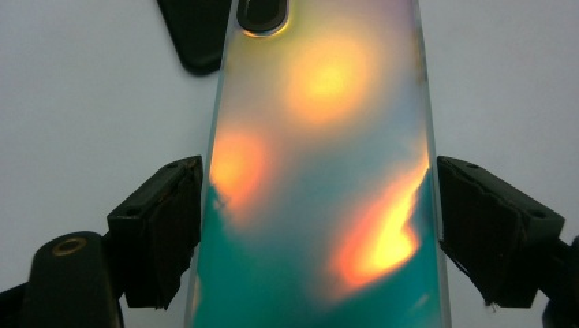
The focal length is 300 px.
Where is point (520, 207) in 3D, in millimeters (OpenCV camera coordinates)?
(48, 9, 61)

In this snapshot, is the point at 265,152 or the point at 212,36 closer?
the point at 265,152

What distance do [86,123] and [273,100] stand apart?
0.427ft

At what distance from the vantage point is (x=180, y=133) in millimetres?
158

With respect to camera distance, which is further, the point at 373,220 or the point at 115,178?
the point at 115,178

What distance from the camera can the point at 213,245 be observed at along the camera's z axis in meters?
0.082

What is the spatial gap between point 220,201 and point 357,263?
0.041 m

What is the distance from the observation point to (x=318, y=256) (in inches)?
3.10

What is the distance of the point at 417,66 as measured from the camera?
9.6 centimetres

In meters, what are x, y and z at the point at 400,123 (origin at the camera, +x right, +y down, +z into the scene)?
(0.033, -0.012, 0.089)

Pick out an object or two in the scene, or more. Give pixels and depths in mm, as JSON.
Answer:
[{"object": "slim phone", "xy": [321, 170], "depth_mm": 85}]

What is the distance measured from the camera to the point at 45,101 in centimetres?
17.1

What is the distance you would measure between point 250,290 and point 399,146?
2.27 inches

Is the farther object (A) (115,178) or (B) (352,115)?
(A) (115,178)

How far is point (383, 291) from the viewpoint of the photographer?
0.076 meters

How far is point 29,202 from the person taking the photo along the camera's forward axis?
0.152 meters

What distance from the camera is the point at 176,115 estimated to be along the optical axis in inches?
6.38

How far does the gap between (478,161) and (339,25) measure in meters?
0.095
